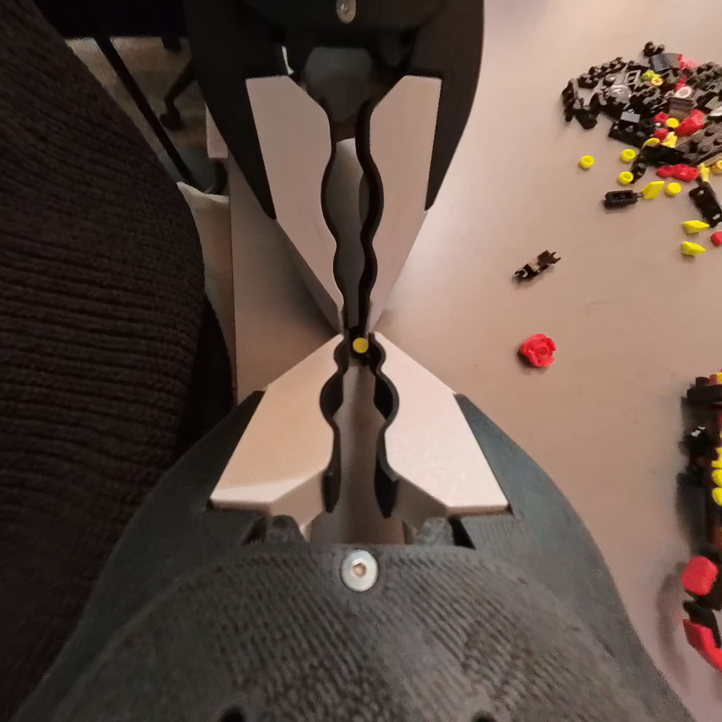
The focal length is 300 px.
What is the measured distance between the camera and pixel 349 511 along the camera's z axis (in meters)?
0.141

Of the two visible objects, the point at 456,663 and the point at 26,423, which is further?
the point at 26,423

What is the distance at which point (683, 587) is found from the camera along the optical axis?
0.418 ft

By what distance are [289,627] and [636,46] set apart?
40.4 centimetres

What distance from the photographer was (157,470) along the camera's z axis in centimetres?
11.7

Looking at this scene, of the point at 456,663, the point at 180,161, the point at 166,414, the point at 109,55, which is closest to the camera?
the point at 456,663

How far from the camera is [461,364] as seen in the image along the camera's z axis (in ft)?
0.530

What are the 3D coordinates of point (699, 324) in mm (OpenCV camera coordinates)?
(194, -21, 174)

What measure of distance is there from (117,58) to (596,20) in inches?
37.81

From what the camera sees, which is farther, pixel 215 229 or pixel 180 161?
pixel 180 161

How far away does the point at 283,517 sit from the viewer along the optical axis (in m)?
0.060

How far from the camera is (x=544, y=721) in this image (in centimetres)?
3.7

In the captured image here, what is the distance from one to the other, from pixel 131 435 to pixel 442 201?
20.1 centimetres

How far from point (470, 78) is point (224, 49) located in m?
0.079

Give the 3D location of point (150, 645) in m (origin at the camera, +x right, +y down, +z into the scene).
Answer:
(-0.029, 0.039, 0.042)

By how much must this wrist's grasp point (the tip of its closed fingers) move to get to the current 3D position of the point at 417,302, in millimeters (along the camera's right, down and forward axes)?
(32, -18, 18)

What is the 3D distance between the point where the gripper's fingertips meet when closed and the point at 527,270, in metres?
0.104

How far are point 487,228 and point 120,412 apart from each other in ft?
0.682

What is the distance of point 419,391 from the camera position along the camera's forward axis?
0.095 m

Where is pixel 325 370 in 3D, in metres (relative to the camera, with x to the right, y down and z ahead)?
(-0.012, 0.003, 0.104)

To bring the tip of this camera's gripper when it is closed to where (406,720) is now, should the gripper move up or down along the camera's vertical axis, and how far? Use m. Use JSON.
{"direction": "down", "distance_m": 0.058}

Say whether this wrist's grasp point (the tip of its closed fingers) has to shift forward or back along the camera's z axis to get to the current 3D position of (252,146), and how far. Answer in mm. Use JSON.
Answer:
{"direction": "back", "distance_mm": 49}

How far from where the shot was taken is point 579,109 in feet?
0.678

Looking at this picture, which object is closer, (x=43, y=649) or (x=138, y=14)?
(x=43, y=649)

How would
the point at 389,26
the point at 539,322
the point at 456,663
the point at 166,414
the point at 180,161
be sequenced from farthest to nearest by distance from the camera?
the point at 180,161, the point at 539,322, the point at 166,414, the point at 389,26, the point at 456,663

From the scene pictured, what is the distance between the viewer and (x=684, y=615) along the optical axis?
13.5cm

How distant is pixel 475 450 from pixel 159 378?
12.0 centimetres
